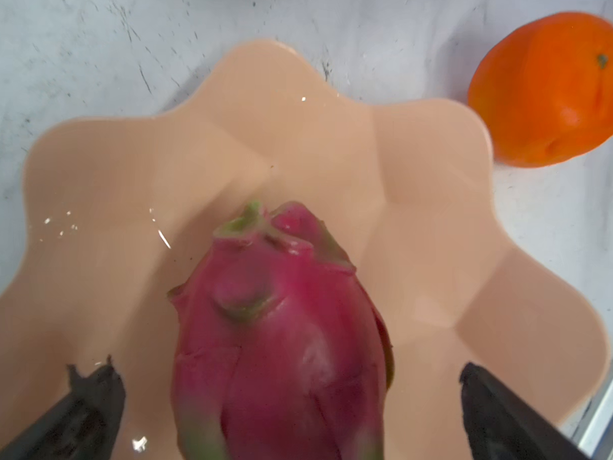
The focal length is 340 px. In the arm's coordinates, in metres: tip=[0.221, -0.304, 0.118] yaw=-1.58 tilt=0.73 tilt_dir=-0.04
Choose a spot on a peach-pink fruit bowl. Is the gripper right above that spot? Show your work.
Peach-pink fruit bowl: at (112, 147)
Going straight down, the gripper lands at: (291, 378)
Offset right in the picture ≈ -0.078 m
Offset up in the picture ≈ 0.083 m
Picture right, in the arm's axes = (cos(yaw), sin(yaw)) = (cos(-1.58), sin(-1.58)) = (-0.009, -1.000)
Picture up, in the arm's axes = (-sin(yaw), cos(yaw)) = (1.000, -0.009)
Move = offset right × picture right + offset up × picture up = -0.078 × (-0.009, -1.000) + 0.083 × (1.000, -0.009) = (0.084, 0.077) m
Target = tip + move = (0.221, -0.304) + (0.084, 0.077) = (0.305, -0.227) m
Length of the move = √(0.084² + 0.077²) = 0.114 m
Lined up (within 0.02 m)? 0.114 ≥ 0.02, so no
